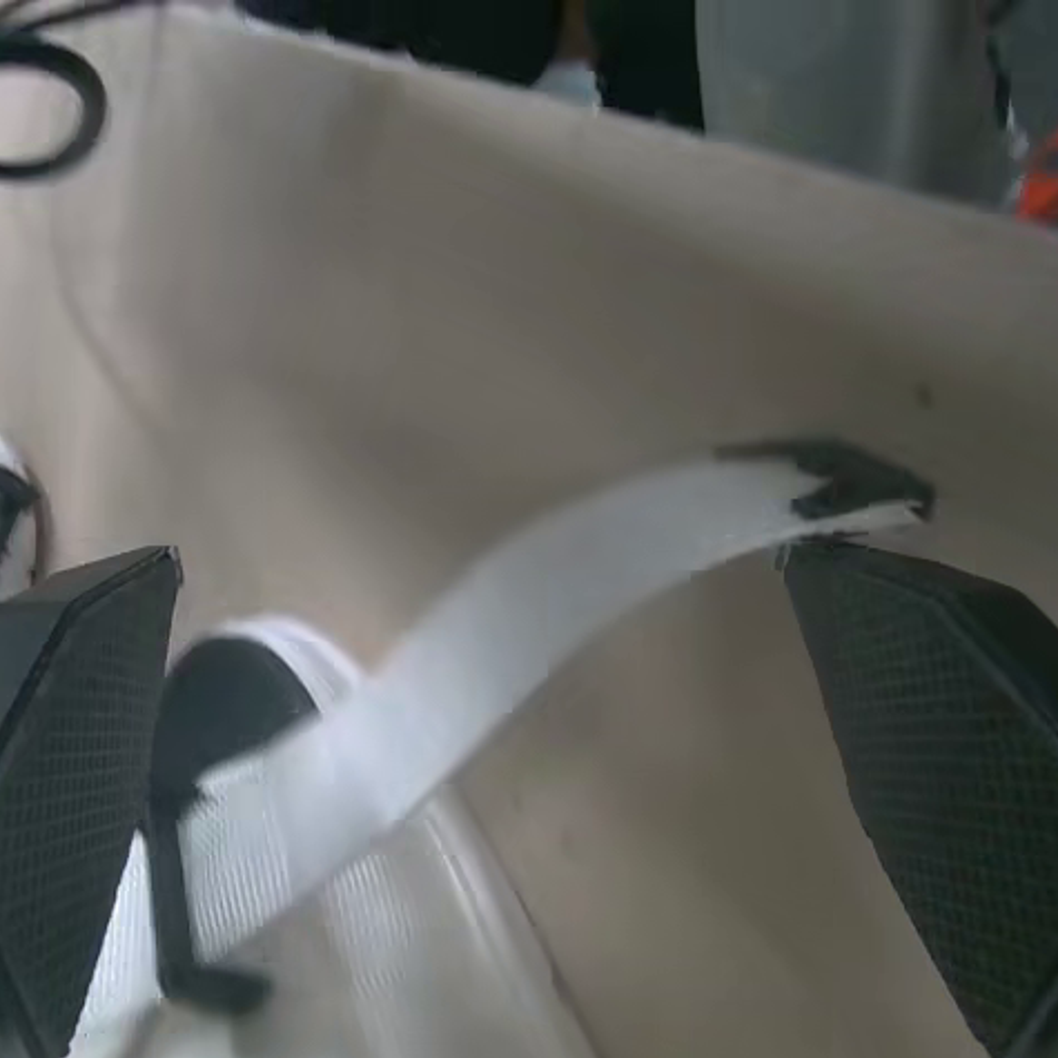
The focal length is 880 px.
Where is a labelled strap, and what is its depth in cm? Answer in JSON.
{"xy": [295, 811], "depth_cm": 13.0}
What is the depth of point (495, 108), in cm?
16.6
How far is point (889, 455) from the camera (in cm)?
10.4
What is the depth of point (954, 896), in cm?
7.2
